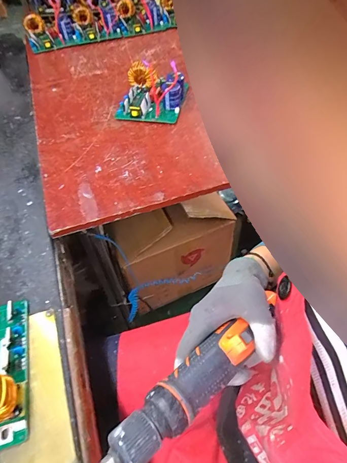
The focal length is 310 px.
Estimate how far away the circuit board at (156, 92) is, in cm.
59.7
